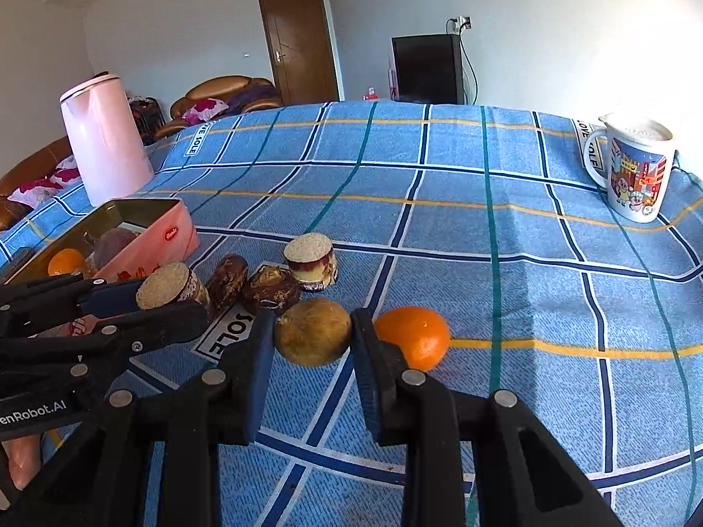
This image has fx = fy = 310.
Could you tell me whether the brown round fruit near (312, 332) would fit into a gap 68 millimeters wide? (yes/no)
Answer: Yes.
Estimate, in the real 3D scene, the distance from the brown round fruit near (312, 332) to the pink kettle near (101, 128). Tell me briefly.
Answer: Roughly 504 millimeters.
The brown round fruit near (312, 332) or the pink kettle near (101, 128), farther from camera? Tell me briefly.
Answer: The pink kettle sits farther back.
